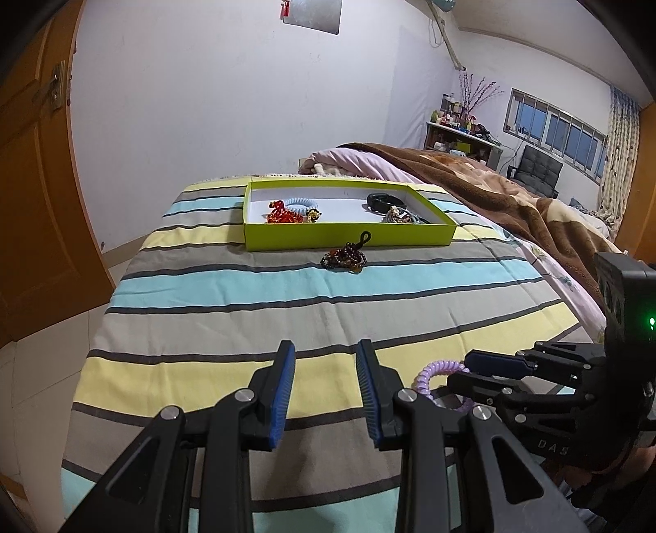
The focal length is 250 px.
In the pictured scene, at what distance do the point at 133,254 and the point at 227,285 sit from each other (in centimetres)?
120.1

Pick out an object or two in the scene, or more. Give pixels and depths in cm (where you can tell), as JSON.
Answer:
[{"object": "light-blue hair tie", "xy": [299, 203]}, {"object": "dark beaded bracelet", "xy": [344, 256]}, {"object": "red ornament", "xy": [281, 213], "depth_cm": 31.5}, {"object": "black band", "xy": [383, 201]}, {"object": "brown blanket", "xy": [512, 192]}]

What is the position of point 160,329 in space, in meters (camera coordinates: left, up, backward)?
(0.134, -0.039, -0.174)

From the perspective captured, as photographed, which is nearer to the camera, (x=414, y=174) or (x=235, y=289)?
(x=235, y=289)

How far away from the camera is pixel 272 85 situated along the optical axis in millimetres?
1020

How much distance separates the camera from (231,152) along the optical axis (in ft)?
3.703

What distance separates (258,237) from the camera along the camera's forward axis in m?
0.256

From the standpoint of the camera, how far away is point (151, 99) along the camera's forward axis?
0.694 m

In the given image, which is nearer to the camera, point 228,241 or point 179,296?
point 179,296

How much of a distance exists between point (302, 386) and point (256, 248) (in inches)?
6.39

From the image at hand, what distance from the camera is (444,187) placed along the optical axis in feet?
2.275

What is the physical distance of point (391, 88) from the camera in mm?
1479

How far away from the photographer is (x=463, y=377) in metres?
0.146

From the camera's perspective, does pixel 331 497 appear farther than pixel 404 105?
No

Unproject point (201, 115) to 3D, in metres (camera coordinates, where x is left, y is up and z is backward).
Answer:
(0.584, 0.794, -0.908)

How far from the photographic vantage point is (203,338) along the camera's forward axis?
6.90 inches

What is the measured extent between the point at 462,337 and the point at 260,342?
0.174 metres

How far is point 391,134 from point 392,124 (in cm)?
9.3
